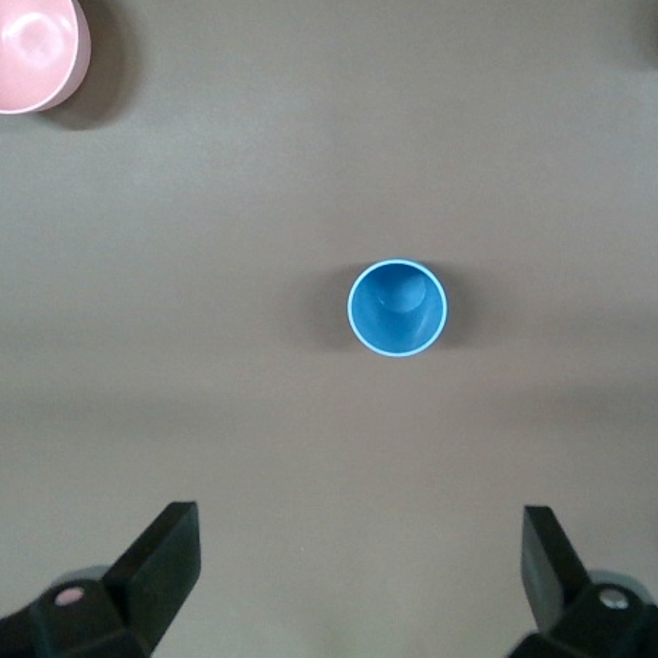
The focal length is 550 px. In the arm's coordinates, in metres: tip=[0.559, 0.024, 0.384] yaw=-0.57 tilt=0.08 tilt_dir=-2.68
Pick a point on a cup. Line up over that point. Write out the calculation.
Cup: pixel (396, 298)
Going straight down, the gripper lands at: (403, 308)
Gap right in the picture ≈ -0.006 m
Gap up in the picture ≈ 0.009 m
Picture right, in the arm's axes = (cos(yaw), sin(yaw)) = (cos(-0.57), sin(-0.57)) = (0.842, -0.540)
Picture up, in the arm's axes = (-sin(yaw), cos(yaw)) = (0.540, 0.842)
Move = gap right × picture right + gap up × picture up = -0.006 × (0.842, -0.540) + 0.009 × (0.540, 0.842) = (0.000, 0.011) m
Goal = tip + move = (0.559, 0.024) + (0.000, 0.011) = (0.559, 0.035) m
Distance to move = √(0.000² + 0.011²) = 0.011 m
Already lined up (within 0.02 m)? 0.011 < 0.02, so yes
